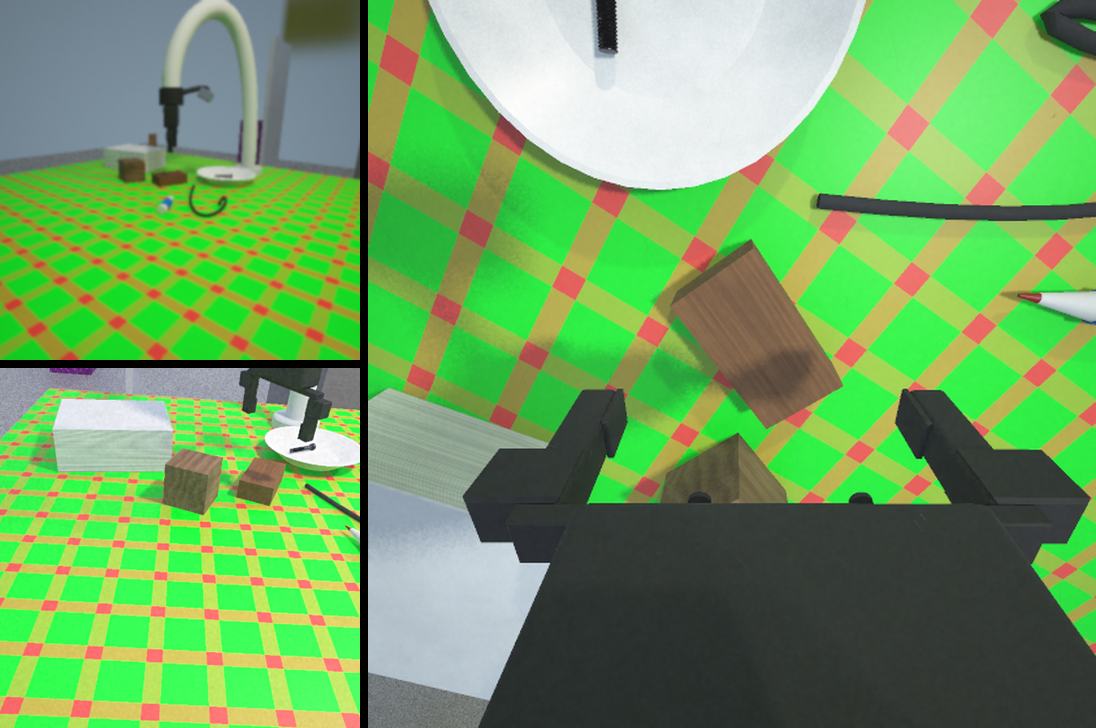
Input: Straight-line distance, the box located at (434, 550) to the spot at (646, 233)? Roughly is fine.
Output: 19cm.
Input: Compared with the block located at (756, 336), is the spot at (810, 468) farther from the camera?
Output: Yes.
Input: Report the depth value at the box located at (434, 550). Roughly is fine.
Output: 21cm.
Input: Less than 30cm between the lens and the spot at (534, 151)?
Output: Yes.
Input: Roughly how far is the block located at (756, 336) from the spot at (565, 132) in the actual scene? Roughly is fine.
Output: 12cm.
